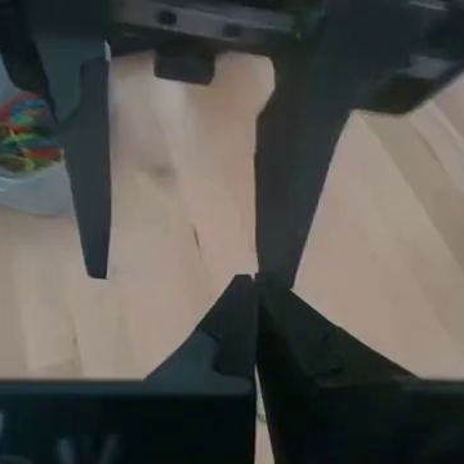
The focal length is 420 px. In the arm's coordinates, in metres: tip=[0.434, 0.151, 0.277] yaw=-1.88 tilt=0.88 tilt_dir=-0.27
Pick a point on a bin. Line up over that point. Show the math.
Bin: at (12, 143)
Spot straight below the gripper: (231, 419)
Offset right in the image ≈ -0.224 m
Offset up in the image ≈ 0.261 m
Image right, in the arm's axes = (cos(yaw), sin(yaw)) = (cos(-1.88), sin(-1.88)) = (-0.304, -0.953)
Image up, in the arm's axes = (-sin(yaw), cos(yaw)) = (0.953, -0.304)
Move = offset right × image right + offset up × image up = -0.224 × (-0.304, -0.953) + 0.261 × (0.953, -0.304) = (0.317, 0.134) m
Target = tip + move = (0.434, 0.151) + (0.317, 0.134) = (0.751, 0.285) m
Distance to move = √(0.317² + 0.134²) = 0.344 m
Lined up before moving (within 0.02 m)? 0.344 ≥ 0.02, so no
